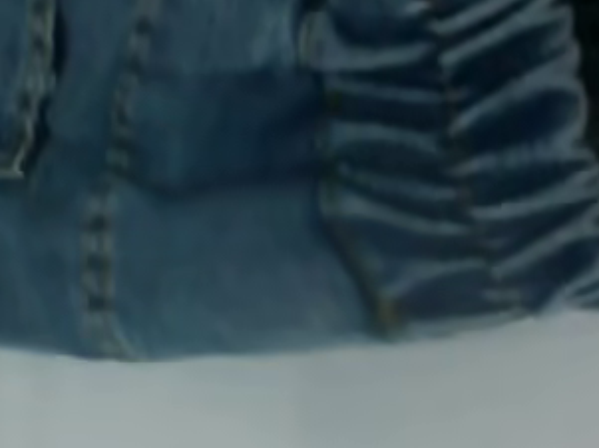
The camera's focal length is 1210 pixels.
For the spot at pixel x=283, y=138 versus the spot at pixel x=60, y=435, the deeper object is the spot at pixel x=60, y=435.
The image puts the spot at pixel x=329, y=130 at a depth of 18.4 cm.
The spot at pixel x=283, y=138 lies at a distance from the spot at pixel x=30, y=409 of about 14.0 cm.
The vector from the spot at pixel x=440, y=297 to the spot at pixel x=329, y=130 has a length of 3.0 cm.
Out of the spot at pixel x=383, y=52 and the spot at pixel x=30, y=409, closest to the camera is the spot at pixel x=383, y=52.
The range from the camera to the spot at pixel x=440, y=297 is 18.2 cm.
